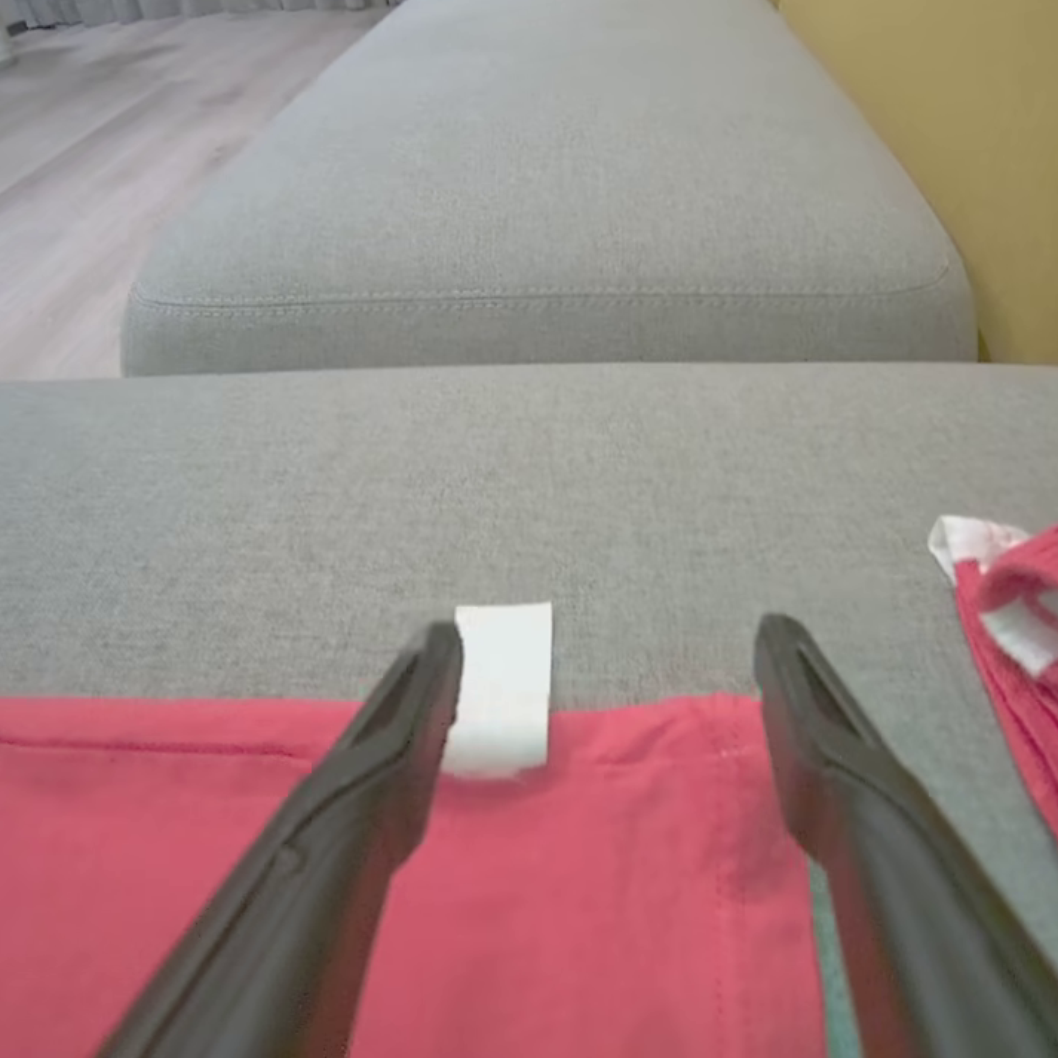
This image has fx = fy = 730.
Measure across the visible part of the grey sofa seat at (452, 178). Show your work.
True size ≈ 48.6 cm
Opposite edges: (209, 183), (902, 171)
Size in the image = √((902 - 209)² + (183 - 171)²) = 693 px
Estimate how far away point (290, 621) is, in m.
0.186
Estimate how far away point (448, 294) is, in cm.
41.9
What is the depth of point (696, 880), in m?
0.140
